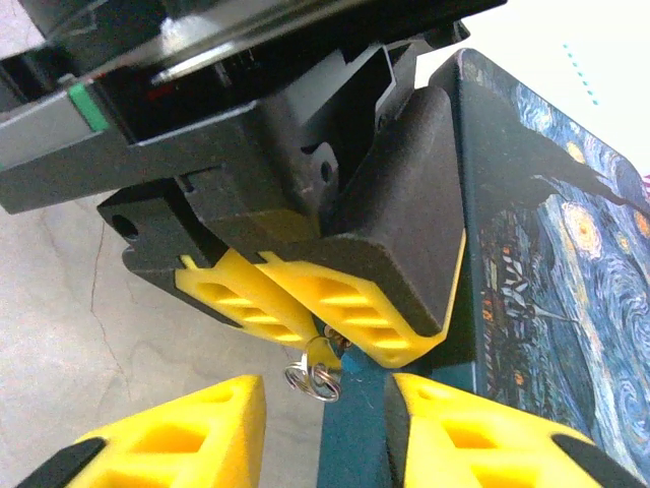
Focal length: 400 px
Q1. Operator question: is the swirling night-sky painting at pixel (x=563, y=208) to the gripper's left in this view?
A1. No

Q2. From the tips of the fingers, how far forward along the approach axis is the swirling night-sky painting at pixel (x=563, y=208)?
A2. 2.8 in

